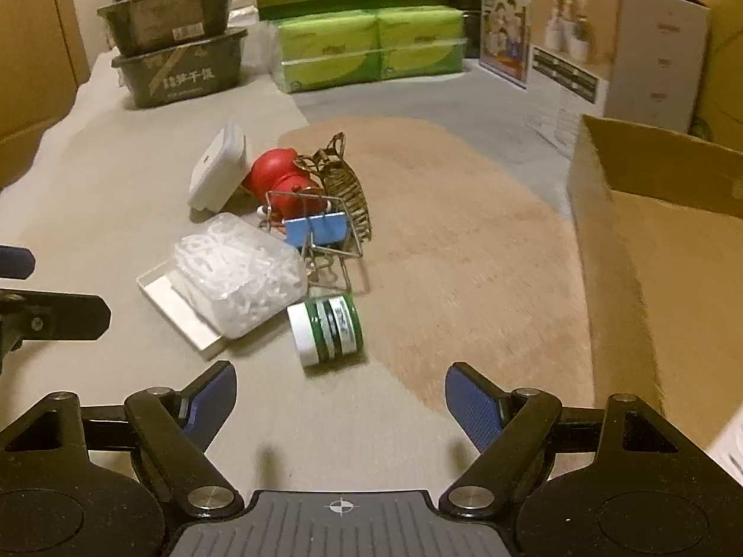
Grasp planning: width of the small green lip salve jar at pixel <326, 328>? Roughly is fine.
32mm
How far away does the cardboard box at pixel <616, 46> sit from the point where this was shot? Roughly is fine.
271mm
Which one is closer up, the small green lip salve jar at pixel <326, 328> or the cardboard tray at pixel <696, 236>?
The small green lip salve jar
